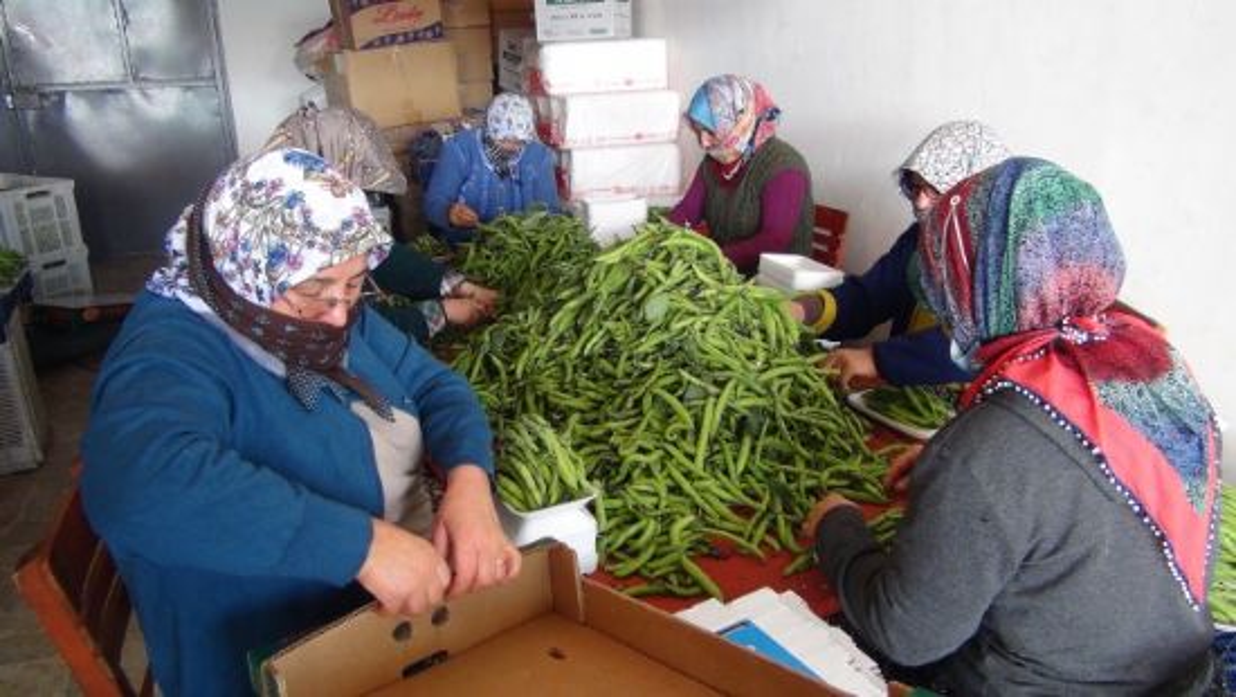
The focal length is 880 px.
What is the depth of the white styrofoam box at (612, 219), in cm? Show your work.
Endpoints: (576, 209), (648, 209)
Physical span ≈ 33.9 cm
Apparent span = 648 − 576 = 72 px
Depth = focal length × physical span / apparent span = 880 × 33.9 / 72 = 414.3 cm
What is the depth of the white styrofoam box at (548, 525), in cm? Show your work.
Endpoints: (503, 526), (598, 526)
Physical span ≈ 16.3 cm
Apparent span = 598 − 503 = 95 px
Depth = focal length × physical span / apparent span = 880 × 16.3 / 95 = 151.0 cm
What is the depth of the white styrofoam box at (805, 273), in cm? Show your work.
Endpoints: (758, 265), (842, 282)
Physical span ≈ 25.7 cm
Apparent span = √((842 − 758)² + (282 − 265)²) = 86 px
Depth = focal length × physical span / apparent span = 880 × 25.7 / 86 = 263.0 cm
